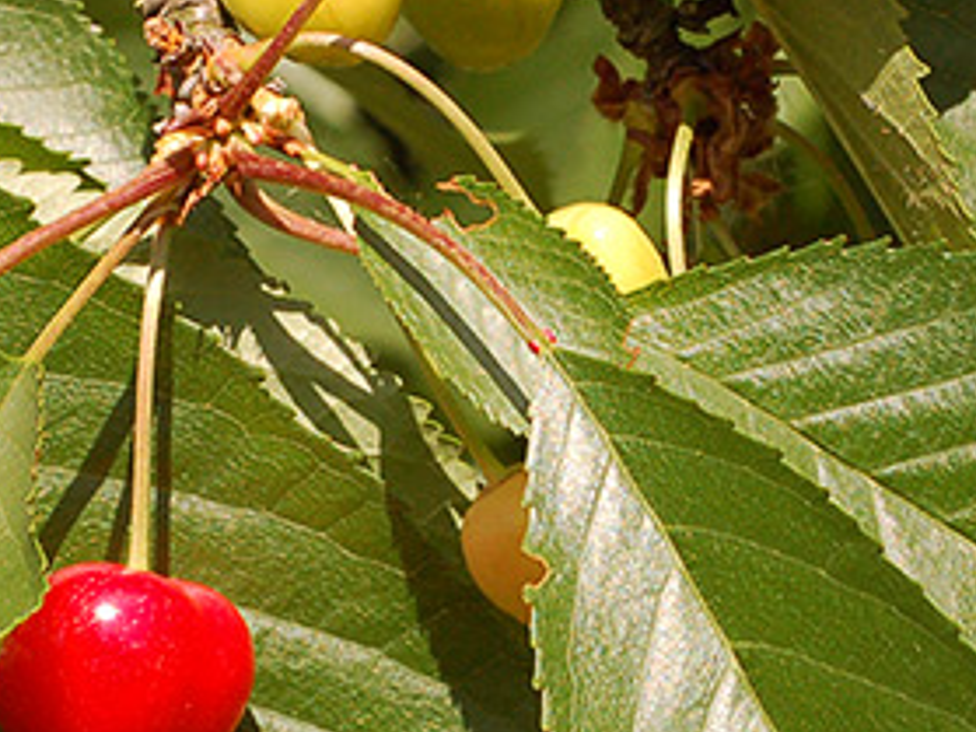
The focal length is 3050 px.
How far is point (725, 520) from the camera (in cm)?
22.3
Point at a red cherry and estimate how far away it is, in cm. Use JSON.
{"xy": [124, 688], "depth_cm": 22.2}
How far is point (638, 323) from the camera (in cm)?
24.1
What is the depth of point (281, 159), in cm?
24.7
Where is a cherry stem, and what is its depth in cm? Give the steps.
Pixel: (148, 401)
Edges: (134, 569), (159, 222)
Span in the image = √((159 - 134)² + (569 - 222)²) = 348 px
True span ≈ 2.7 cm
Distance from the camera = focal length · true span / span in the image = 3050 · 2.7 / 348 = 23.7 cm
